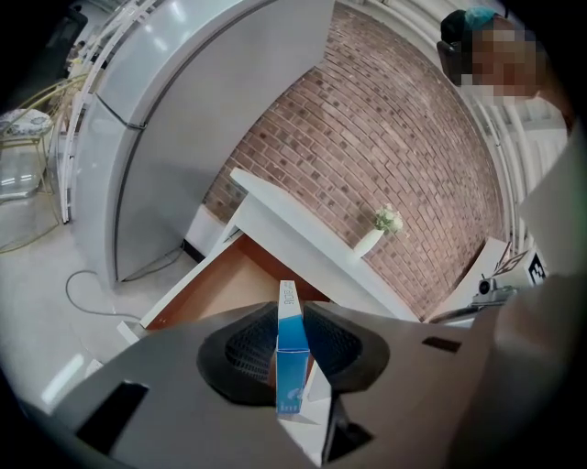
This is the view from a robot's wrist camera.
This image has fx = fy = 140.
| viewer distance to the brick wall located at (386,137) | 24.5 in. |
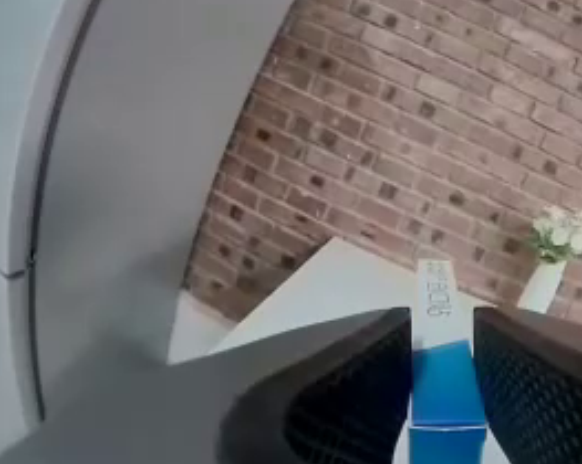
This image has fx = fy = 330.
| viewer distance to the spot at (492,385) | 3.7 in. |
